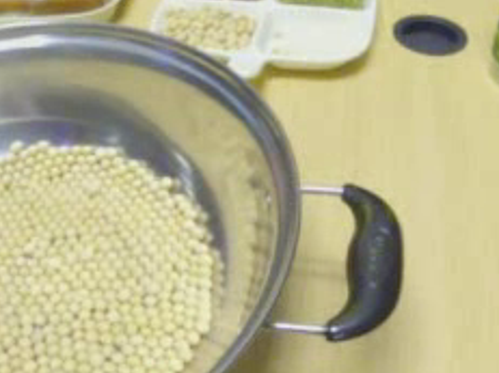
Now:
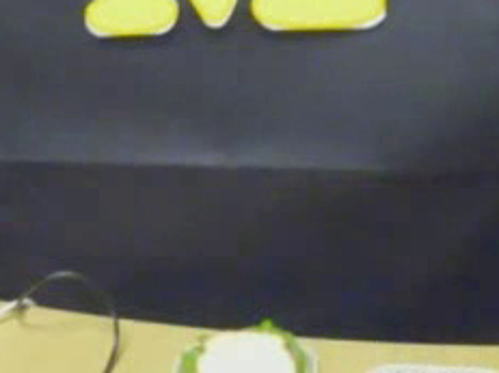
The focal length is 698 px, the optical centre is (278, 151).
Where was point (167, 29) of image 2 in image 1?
out of view
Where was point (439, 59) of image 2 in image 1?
out of view
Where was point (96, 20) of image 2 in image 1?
out of view
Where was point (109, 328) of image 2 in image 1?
out of view
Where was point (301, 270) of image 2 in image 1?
out of view
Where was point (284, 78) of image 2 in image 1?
out of view
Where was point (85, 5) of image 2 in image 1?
out of view
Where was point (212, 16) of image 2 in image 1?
out of view
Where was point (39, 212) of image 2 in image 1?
out of view
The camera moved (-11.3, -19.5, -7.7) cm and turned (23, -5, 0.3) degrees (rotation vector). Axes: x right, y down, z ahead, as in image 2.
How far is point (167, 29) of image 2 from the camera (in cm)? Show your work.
In image 1: out of view, so can't triangulate
Estimated depth: about 83.2 cm
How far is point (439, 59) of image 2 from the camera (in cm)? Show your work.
In image 1: out of view, so can't triangulate
Estimated depth: about 77.7 cm
